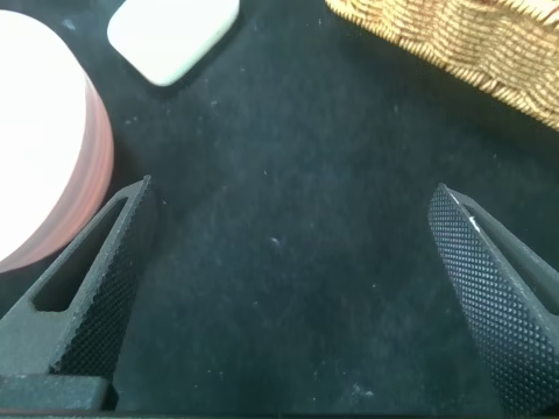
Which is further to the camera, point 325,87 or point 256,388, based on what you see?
point 325,87

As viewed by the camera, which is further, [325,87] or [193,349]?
[325,87]

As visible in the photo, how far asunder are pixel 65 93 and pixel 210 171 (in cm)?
9.0

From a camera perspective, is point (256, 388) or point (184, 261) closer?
point (256, 388)

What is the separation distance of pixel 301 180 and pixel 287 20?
11.4 cm

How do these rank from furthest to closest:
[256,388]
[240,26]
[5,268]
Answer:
1. [240,26]
2. [256,388]
3. [5,268]

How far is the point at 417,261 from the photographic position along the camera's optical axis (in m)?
0.212

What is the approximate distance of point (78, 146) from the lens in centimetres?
18.3

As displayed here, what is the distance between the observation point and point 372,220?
0.722 ft

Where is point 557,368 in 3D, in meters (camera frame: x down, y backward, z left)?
(0.031, -0.075, -0.054)

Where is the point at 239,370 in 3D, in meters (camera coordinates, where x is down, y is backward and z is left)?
(0.092, -0.212, 0.023)

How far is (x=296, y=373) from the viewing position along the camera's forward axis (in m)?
0.208

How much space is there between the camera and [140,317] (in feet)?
0.744

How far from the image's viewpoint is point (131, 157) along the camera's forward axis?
251 mm

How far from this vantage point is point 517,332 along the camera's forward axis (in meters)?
0.087

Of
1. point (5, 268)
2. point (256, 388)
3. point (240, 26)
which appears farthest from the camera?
point (240, 26)

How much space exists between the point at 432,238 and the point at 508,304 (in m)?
0.127

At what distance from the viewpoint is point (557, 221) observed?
0.207m

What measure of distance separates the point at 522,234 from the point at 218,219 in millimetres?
171

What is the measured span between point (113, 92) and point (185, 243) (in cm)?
12.5

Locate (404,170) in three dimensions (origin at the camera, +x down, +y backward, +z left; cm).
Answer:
(-2.3, -22.4, -7.3)

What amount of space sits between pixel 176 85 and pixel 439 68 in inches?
6.70

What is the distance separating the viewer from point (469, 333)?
201mm
